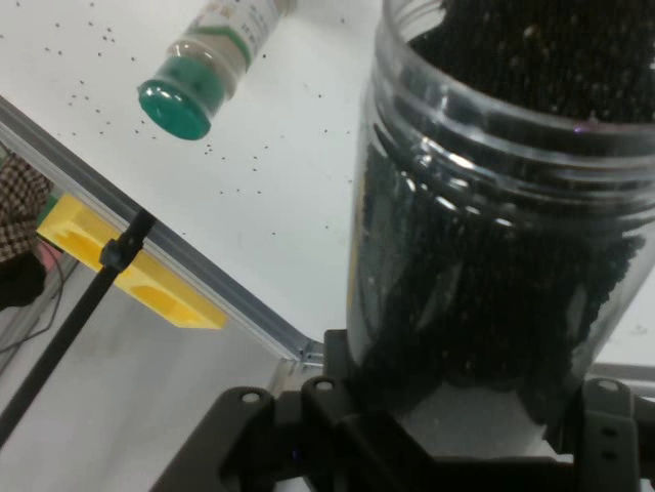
Of the spot at (x=246, y=330) and the spot at (x=124, y=434), the more remote from the camera is the spot at (x=124, y=434).
Of the spot at (x=126, y=72) and the spot at (x=163, y=313), the more remote from the camera is the spot at (x=163, y=313).
Of the spot at (x=24, y=127) and the spot at (x=41, y=433), the more remote from the camera is the spot at (x=41, y=433).
Measured in 3D, the distance from the spot at (x=163, y=313) to the spot at (x=246, y=330) is 16 cm.
The spot at (x=193, y=175) and the spot at (x=41, y=433) sit about 123 cm from each other.
The spot at (x=193, y=175) is at a depth of 57 cm.
distance from the spot at (x=124, y=434) to the spot at (x=126, y=72) is roughly 116 cm
